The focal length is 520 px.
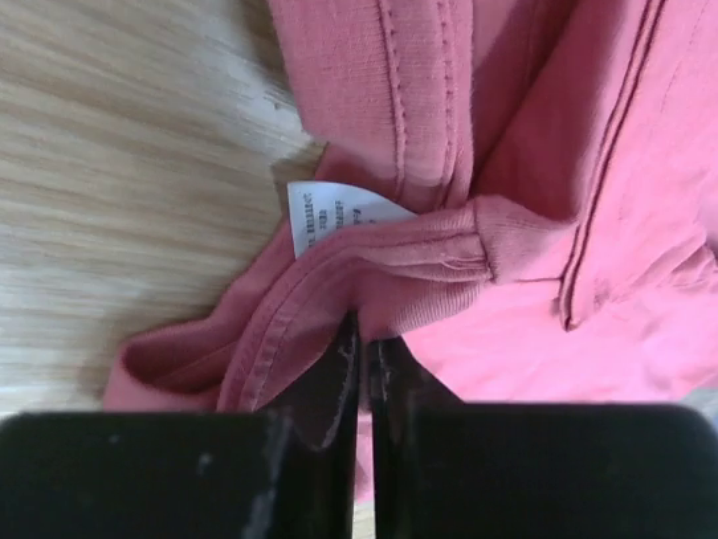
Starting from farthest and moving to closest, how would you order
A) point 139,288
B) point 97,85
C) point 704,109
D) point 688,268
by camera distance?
point 688,268
point 704,109
point 139,288
point 97,85

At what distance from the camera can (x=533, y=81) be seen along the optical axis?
13.4cm

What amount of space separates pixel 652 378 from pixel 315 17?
35.3 cm

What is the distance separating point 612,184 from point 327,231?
10.3 centimetres

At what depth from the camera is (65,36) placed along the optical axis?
81mm

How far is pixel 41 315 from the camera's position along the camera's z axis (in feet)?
0.359

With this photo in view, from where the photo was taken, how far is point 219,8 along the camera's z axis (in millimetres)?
88

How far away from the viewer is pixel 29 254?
10.0 cm

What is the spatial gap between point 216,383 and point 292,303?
0.032 meters

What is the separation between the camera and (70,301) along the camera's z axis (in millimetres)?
110

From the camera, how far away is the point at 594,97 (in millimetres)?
123

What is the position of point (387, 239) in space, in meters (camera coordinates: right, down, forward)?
(0.007, -0.007, 0.124)

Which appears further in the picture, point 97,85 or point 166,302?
point 166,302

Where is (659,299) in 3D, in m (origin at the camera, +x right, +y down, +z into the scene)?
(0.155, 0.016, 0.261)

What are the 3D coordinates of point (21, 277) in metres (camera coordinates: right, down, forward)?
(-0.065, 0.002, 0.102)

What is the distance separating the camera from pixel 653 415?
34mm

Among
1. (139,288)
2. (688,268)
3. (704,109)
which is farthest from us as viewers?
(688,268)

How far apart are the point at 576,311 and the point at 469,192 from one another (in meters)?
0.091

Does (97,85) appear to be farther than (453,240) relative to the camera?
No

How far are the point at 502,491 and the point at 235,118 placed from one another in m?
0.089

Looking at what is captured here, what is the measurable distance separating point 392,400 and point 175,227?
0.060 meters

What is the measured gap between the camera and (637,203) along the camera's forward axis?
0.607 feet
